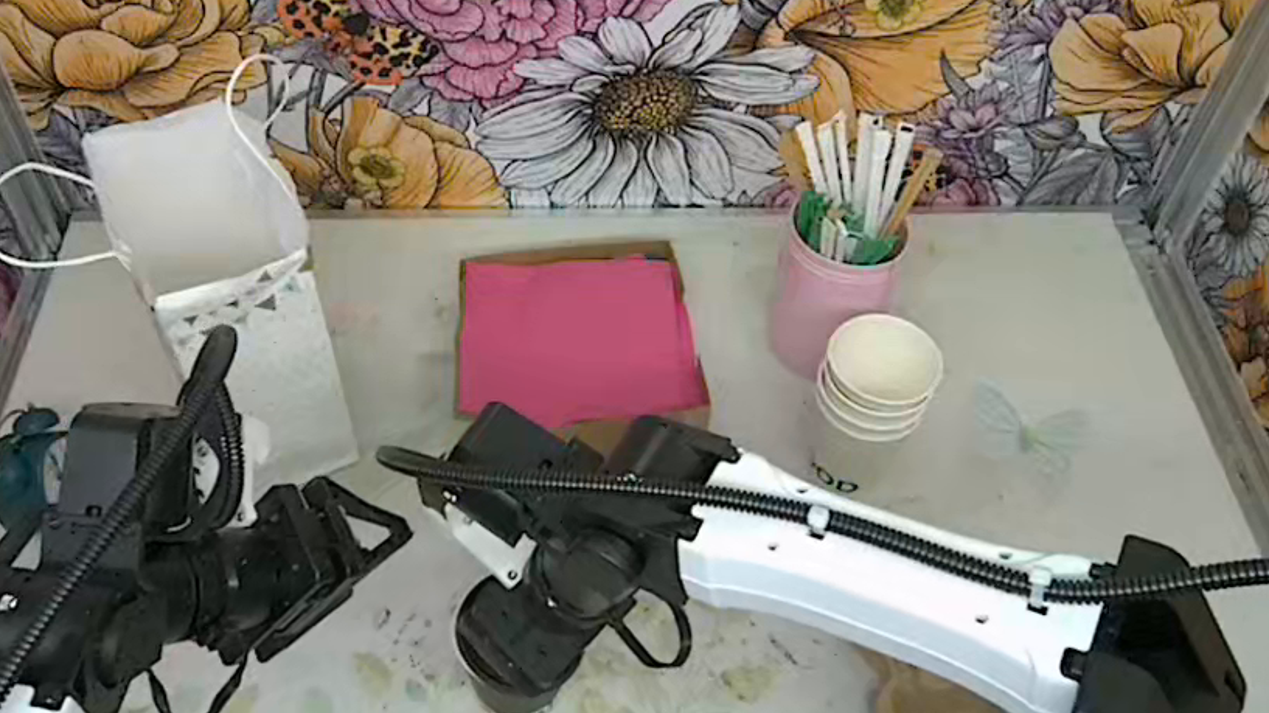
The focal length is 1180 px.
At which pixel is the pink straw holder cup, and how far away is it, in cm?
(830, 274), 99.5 cm
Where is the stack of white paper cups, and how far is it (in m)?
(876, 376), 0.950 m
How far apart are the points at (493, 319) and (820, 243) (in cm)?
31.3
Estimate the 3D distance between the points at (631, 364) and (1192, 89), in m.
0.631
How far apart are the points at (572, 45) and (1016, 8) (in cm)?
41.2
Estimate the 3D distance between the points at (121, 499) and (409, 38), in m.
0.685
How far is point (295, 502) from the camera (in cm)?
67.1
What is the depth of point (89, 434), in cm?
57.2
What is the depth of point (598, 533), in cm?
57.1
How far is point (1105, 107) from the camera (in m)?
1.181
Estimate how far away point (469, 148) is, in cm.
121.3
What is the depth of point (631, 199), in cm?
126.9
